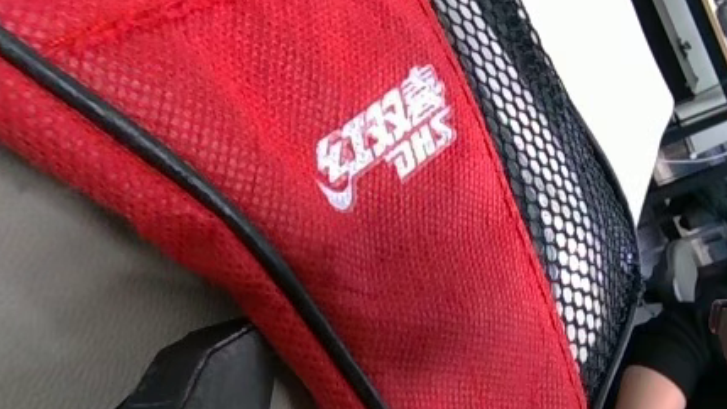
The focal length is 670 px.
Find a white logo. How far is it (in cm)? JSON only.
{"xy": [403, 130], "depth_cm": 11.8}
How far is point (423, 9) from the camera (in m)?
0.135
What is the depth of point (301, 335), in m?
0.093
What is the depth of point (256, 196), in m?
0.090
